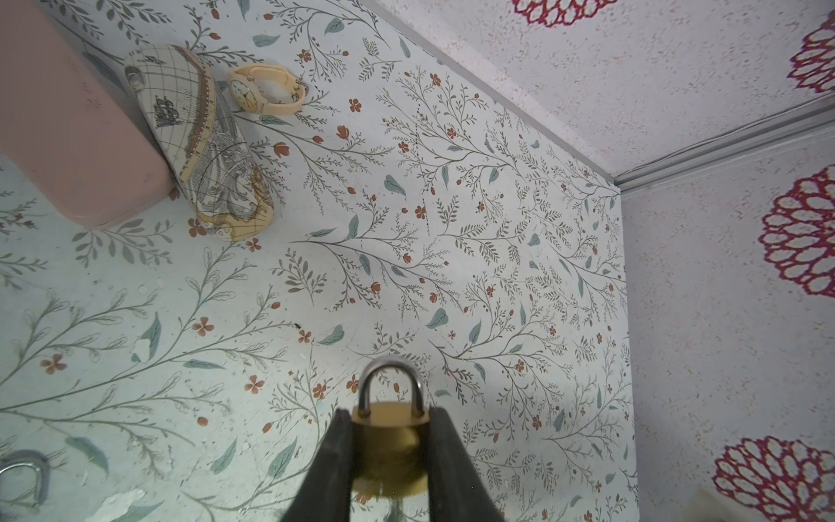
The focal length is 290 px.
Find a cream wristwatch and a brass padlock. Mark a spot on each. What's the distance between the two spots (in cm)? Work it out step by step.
Cream wristwatch: pixel (245, 91), depth ≈ 27.0 cm
Brass padlock: pixel (389, 425), depth ≈ 8.2 cm
Offset in the image plane ≈ 23.2 cm
Depth offset = 27.0 - 8.2 = 18.8 cm
Total distance = √(offset in the image plane² + depth offset²) = √(23.2² + 18.8²) = 29.9 cm
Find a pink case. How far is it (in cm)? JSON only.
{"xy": [71, 138], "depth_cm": 19.9}
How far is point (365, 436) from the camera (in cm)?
8.1
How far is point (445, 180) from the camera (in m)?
0.399
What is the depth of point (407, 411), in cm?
9.0
